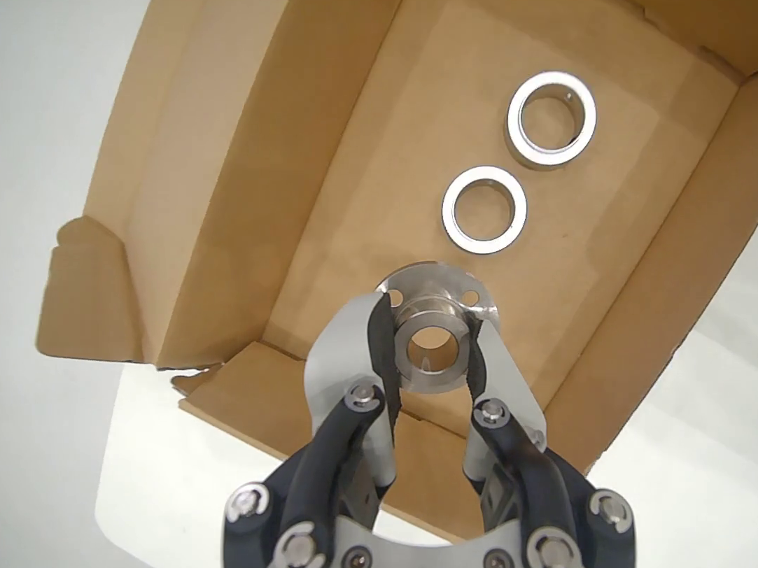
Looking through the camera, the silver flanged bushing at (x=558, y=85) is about 180 mm away.
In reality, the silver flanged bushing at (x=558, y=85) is 50 mm wide.
